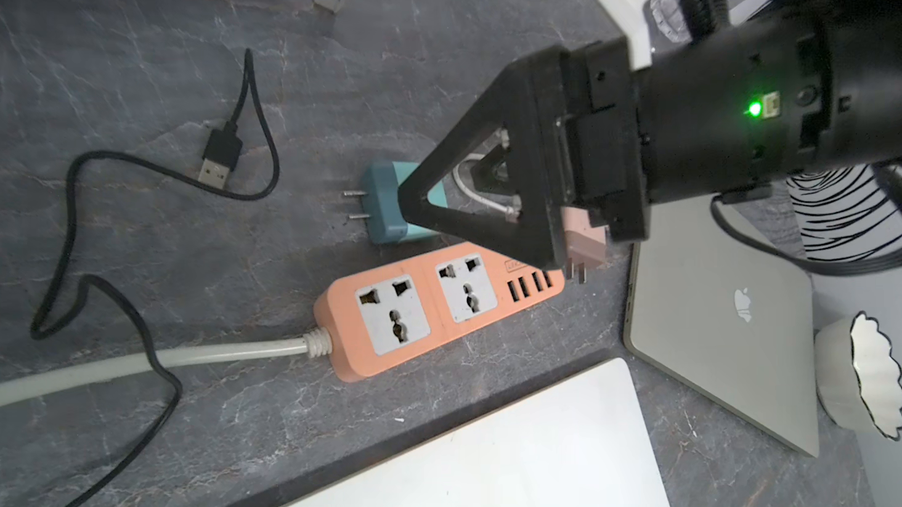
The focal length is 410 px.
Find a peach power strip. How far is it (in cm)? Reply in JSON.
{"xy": [409, 305], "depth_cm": 22.1}
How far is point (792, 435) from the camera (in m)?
0.42
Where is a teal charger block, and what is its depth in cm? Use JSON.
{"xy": [389, 228], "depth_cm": 23.2}
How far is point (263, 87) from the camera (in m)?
0.23
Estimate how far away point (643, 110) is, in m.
0.14
